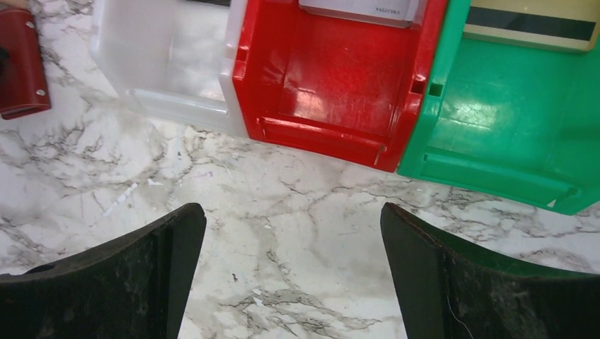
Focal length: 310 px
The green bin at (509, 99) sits twenty-four centimetres from the camera.
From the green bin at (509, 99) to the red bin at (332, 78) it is fourteen centimetres.
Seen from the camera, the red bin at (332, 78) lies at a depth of twenty-six centimetres.
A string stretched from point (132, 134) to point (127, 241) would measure twenty-six centimetres.
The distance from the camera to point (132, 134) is thirty-two centimetres.
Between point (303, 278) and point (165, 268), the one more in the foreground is point (165, 268).
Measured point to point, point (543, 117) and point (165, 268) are twenty-seven centimetres apart.
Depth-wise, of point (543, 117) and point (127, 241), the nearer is point (127, 241).
